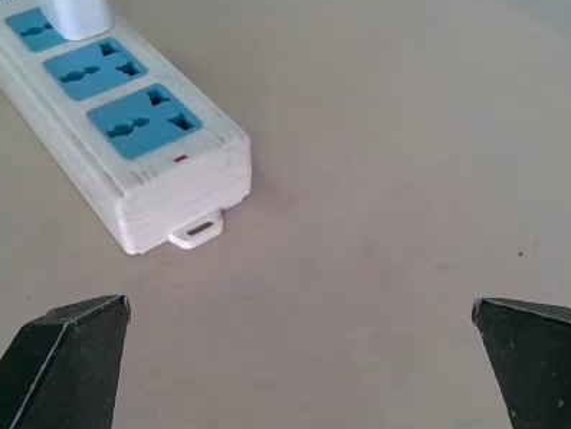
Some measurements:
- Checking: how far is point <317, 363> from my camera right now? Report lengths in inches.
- 8.5 in
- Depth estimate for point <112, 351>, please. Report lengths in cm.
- 9.3 cm
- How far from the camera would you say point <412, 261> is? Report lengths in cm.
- 25.3 cm
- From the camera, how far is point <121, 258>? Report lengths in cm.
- 24.0 cm
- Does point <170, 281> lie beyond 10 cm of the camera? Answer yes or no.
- Yes
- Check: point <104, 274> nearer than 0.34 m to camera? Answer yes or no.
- Yes
